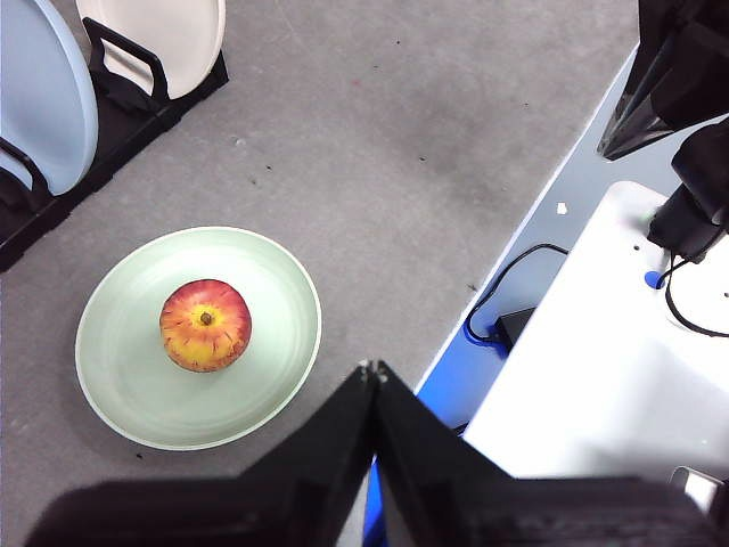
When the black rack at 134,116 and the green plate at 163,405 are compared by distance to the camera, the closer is the green plate.
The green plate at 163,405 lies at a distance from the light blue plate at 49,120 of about 28.0 cm.
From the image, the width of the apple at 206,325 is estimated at 7.1 cm.
